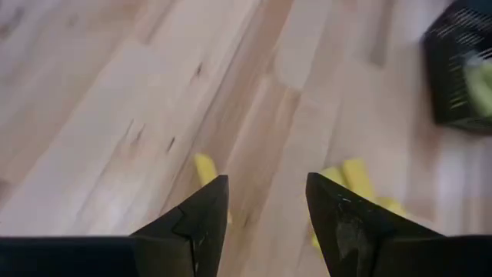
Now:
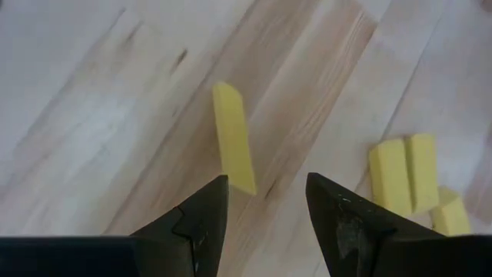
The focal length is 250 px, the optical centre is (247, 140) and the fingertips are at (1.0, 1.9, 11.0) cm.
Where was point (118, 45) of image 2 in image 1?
[131, 143]
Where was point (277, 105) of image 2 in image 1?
[240, 161]
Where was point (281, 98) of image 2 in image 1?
[242, 155]
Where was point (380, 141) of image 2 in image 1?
[322, 170]
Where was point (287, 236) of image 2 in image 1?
[266, 255]
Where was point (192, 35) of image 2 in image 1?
[176, 127]
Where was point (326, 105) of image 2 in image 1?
[276, 155]
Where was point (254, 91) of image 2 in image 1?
[222, 154]
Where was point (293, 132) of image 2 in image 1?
[255, 178]
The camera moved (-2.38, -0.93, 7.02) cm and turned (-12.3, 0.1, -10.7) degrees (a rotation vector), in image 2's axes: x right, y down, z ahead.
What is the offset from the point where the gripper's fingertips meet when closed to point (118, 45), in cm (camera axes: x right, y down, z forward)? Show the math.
Same point in image 1: (131, 143)
Lens distortion: small
Without the rotation = (131, 143) rotated by (12.3, -0.1, 10.7) degrees = (134, 66)
Disparity in y = 66 - 45 = 21 px
Pixels from centre = 66 - 140 = -74 px
Depth = (focal length * move down - pixels from centre * move ahead) / disparity = (250 * (-0.93) - (-74) * 7.02) / 21 = (-232.5 - (-519.48)) / 21 = 286.98 / 21 = 13.7 cm
Right of the camera = (x - centre x) * depth / focal length = (118 - 247) * 13.7 / 250 = -7.1 cm
Down from the camera = (y - centre y) * depth / focal length = (45 - 140) * 13.7 / 250 = -5.2 cm
From the fingertips = (right, down, depth) - fingertips = (-7.1, -5.2, 13.7) - (1.0, 1.9, 11.0) = (-8.1, -7.1, 2.7) cm
Would the fingertips close on that exact spot? no
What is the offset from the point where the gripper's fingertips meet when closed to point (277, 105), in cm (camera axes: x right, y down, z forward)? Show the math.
Same point in image 1: (240, 161)
Lens distortion: small
Without the rotation = (240, 161) rotated by (12.3, -0.1, 10.7) degrees = (241, 106)
Disparity in x = 241 - 277 = -36 px
Pixels from centre = 241 - 247 = -6 px
Depth = (focal length * move right - pixels from centre * move ahead) / disparity = (250 * (-2.38) - (-6) * 7.02) / (-36) = (-595 - (-42.12)) / (-36) = -552.88 / (-36) = 15.4 cm
Right of the camera = (x - centre x) * depth / focal length = (277 - 247) * 15.4 / 250 = 1.8 cm
Down from the camera = (y - centre y) * depth / focal length = (105 - 140) * 15.4 / 250 = -2.2 cm
From the fingertips = (right, down, depth) - fingertips = (1.8, -2.2, 15.4) - (1.0, 1.9, 11.0) = (0.8, -4.1, 4.4) cm
Would the fingertips close on that exact spot? no
